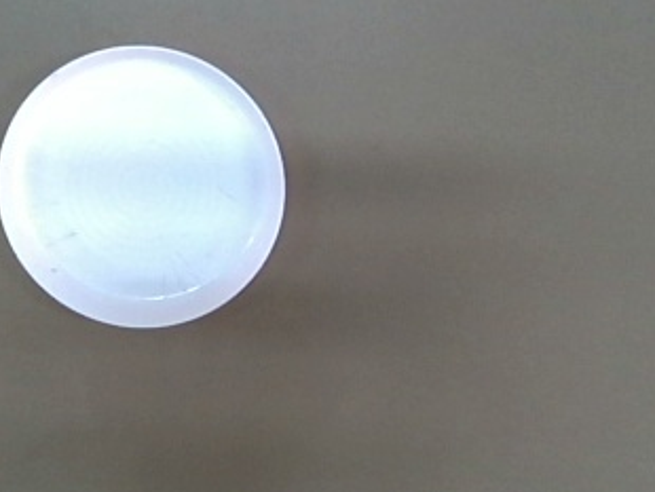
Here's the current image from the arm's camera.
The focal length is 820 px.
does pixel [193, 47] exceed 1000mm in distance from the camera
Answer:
no
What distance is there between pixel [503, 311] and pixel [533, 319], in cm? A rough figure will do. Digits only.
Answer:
2
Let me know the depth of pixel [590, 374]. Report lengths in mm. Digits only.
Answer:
607
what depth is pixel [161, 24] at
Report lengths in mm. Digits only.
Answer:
505
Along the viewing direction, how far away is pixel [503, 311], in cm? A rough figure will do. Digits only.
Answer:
59
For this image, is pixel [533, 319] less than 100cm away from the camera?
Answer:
yes
